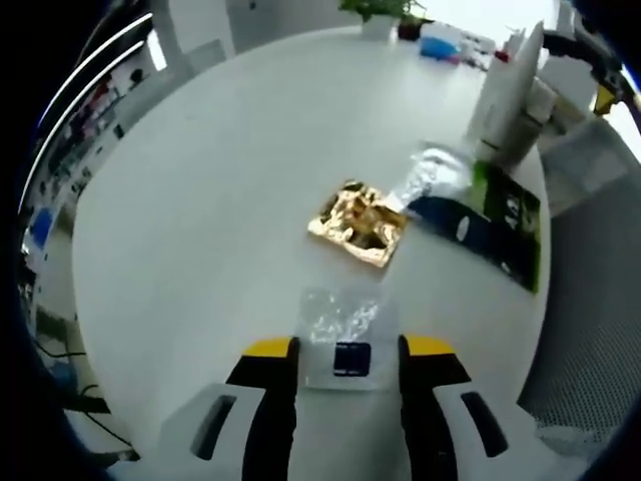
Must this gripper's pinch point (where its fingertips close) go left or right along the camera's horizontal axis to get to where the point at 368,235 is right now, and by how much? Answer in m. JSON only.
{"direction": "right", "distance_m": 0.022}

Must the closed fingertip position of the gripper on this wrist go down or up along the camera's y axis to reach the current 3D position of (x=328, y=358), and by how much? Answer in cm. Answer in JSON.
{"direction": "down", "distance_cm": 1.8}

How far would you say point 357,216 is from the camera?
0.158 m

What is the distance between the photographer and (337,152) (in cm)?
19.3

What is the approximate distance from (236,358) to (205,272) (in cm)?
7.2

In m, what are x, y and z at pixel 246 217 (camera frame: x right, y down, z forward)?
(-0.078, -0.024, 0.165)

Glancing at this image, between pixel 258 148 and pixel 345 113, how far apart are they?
11.3 cm

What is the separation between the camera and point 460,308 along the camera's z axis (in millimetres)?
125

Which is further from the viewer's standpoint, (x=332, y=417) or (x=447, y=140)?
(x=447, y=140)

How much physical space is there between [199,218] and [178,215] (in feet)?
0.117

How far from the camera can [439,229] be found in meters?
0.151

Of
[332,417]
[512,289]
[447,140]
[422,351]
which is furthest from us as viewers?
[447,140]

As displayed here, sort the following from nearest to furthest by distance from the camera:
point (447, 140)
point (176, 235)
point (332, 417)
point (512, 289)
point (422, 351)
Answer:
1. point (422, 351)
2. point (332, 417)
3. point (512, 289)
4. point (176, 235)
5. point (447, 140)

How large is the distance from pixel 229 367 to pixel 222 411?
0.083m

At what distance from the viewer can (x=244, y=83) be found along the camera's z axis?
32.7cm

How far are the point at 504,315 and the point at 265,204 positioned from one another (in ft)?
0.693

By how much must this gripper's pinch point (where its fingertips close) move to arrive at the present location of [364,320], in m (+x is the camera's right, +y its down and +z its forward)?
(0.017, -0.005, 0.003)

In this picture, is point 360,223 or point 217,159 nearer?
point 360,223

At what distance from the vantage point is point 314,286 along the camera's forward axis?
13.8cm

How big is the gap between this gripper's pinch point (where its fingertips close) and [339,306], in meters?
0.015

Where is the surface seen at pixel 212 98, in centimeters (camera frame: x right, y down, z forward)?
(-27.6, -32.0, 31.3)

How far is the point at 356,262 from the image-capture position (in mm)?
144

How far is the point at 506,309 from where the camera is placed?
0.121 metres

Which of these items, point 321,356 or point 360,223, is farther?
point 360,223

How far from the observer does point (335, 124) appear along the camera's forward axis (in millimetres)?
216

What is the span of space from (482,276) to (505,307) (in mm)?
33

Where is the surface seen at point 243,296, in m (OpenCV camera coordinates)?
(-0.068, 0.035, 0.136)
